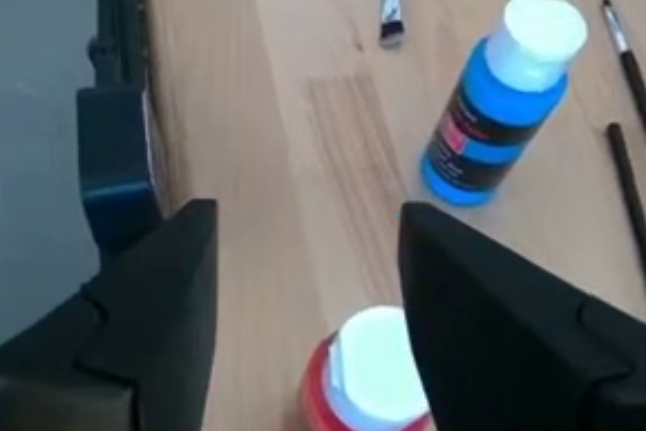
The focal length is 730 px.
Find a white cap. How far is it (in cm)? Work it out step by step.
Position in the image: (537, 39)
Edge pixels: (512, 85), (557, 1)
Size in pixels = √((557 − 512)² + (85 − 1)²) = 95 px
Physical size ≈ 3.1 cm
Distance from the camera = focal length × physical size / size in pixels = 730 × 3.1 / 95 = 23.8 cm
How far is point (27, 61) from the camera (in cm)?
132.7
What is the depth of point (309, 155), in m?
0.317
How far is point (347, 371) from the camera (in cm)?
16.8
